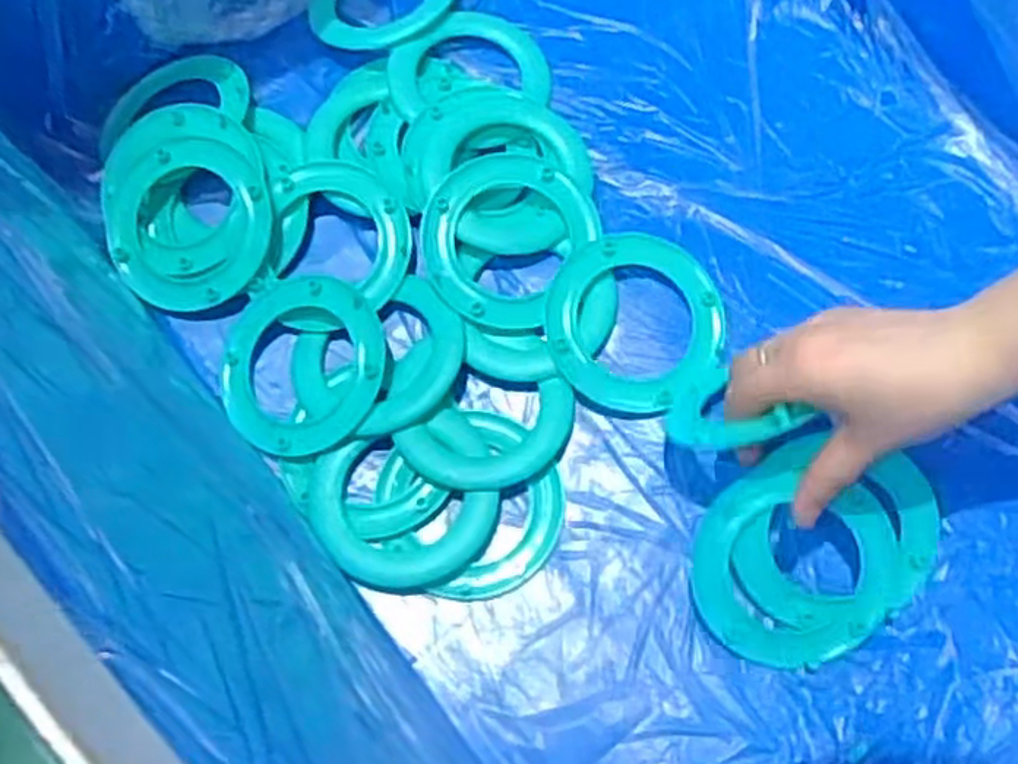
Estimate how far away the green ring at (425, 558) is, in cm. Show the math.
Endpoints: (311, 474), (487, 545)
Actual size ≈ 10.6 cm
Size in pixels = √((487 - 311)² + (545 - 474)²) = 190 px
Focal length ≈ 930 px
Distance from the camera = focal length × actual size / size in pixels = 930 × 10.6 / 190 = 51.9 cm
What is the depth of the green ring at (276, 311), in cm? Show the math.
Endpoints: (307, 276), (305, 457)
Actual size ≈ 10.5 cm
Size in pixels = √((307 - 305)² + (457 - 276)²) = 181 px
Distance from the camera = focal length × actual size / size in pixels = 930 × 10.5 / 181 = 54.0 cm
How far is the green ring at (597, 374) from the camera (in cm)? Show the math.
Endpoints: (634, 233), (634, 414)
Actual size ≈ 10.6 cm
Size in pixels = 414 - 233 = 181 px
Distance from the camera = focal length × actual size / size in pixels = 930 × 10.6 / 181 = 54.5 cm
